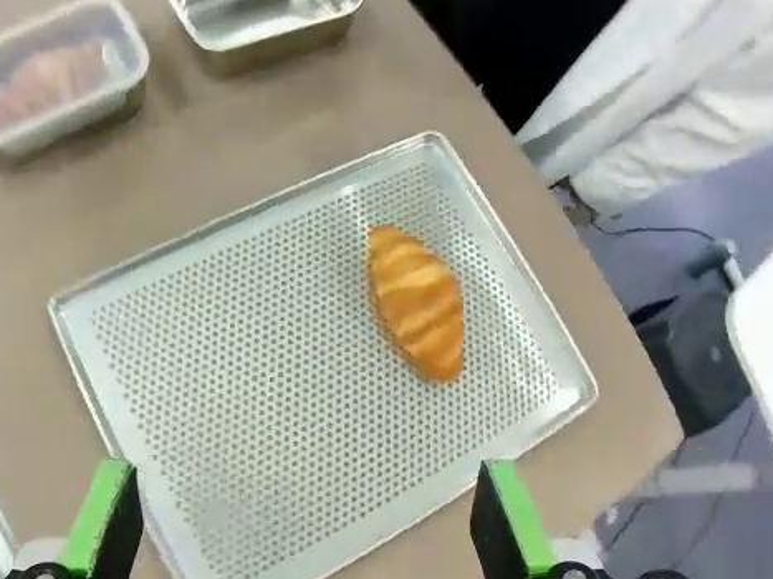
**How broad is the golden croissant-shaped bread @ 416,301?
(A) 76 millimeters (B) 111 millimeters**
A

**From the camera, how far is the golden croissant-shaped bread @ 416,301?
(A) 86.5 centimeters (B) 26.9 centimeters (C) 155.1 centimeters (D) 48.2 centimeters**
D

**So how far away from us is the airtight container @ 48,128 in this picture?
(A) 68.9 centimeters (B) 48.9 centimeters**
B

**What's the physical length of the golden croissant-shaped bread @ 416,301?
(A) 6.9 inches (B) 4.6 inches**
B

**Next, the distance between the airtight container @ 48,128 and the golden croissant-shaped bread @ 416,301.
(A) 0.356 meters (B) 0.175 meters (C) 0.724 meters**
A

